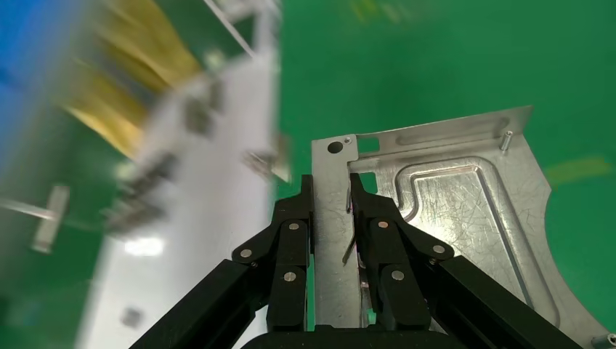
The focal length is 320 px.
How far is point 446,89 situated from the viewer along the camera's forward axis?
14.41 inches

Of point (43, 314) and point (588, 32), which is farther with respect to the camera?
point (43, 314)

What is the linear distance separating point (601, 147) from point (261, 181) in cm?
35.1

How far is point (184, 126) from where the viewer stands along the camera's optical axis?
20.72 inches

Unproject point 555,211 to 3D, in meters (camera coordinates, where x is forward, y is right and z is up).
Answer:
(0.273, 0.215, -0.029)

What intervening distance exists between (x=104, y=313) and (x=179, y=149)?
0.829ft

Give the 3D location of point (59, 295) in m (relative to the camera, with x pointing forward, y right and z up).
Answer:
(0.473, -0.377, -0.177)

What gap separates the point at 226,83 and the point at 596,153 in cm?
48.9

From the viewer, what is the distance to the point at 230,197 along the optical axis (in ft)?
1.387

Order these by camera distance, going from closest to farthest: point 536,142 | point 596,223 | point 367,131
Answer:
1. point 596,223
2. point 536,142
3. point 367,131

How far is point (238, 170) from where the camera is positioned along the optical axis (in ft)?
1.438

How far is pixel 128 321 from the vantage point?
1.318 ft

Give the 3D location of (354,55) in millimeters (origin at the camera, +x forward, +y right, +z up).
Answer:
(445, 64, 173)

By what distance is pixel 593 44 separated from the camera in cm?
32.2

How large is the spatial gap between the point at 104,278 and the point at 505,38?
0.613 metres

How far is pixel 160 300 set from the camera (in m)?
0.396

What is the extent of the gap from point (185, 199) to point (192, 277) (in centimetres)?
11.6

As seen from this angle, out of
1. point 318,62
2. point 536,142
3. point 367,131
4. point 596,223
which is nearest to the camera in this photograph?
point 596,223

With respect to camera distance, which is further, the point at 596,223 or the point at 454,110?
the point at 454,110

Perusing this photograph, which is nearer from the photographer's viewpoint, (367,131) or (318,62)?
(367,131)

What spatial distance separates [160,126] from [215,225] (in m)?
0.251

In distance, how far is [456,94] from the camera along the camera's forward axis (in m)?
0.359

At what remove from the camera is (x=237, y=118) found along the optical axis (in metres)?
0.483
